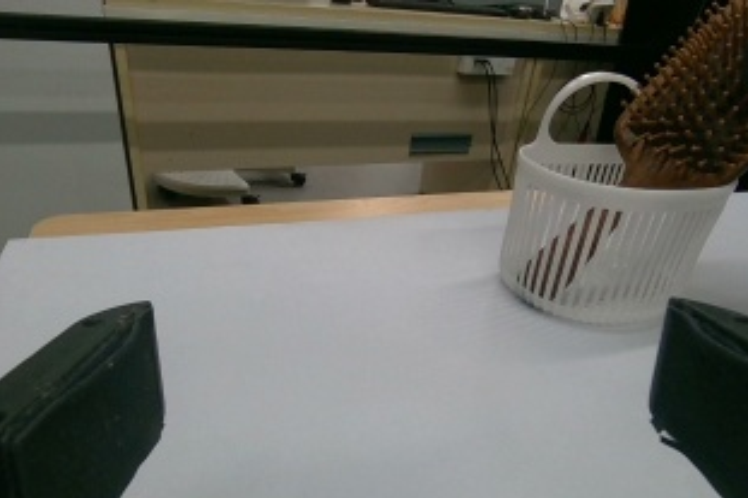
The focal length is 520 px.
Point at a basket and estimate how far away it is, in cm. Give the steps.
Location: (604, 241)
Edges: (520, 161), (698, 252)
Apparent span = √((698 − 520)² + (252 − 161)²) = 200 px
Physical span ≈ 12.3 cm
Distance from the camera = focal length × physical span ÷ apparent span = 520 × 12.3 ÷ 200 = 32.0 cm
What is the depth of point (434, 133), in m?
1.587
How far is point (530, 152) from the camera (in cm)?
34.3
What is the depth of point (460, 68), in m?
1.492
